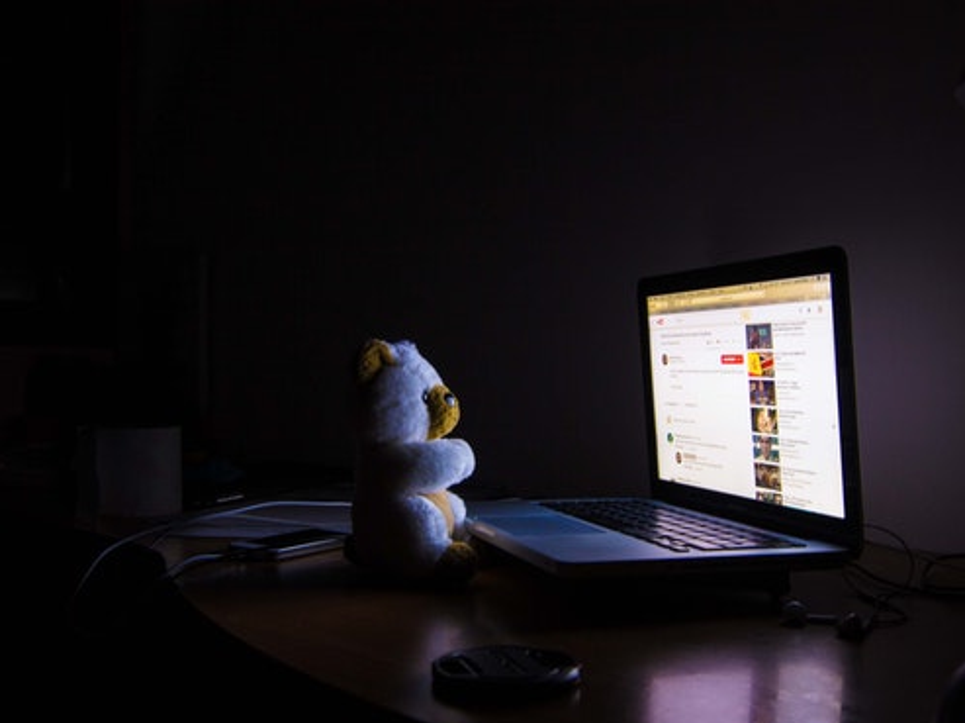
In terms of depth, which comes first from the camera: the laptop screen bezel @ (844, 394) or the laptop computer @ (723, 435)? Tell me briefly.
The laptop screen bezel sits closer.
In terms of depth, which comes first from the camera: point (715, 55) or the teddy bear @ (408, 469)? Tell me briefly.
The teddy bear @ (408, 469) sits closer.
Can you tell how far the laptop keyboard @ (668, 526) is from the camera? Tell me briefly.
It's roughly 990 millimetres from the lens.
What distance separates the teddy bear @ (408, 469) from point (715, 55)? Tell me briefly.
It's about 524 millimetres.
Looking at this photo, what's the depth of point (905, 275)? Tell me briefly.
1062 millimetres, roughly.
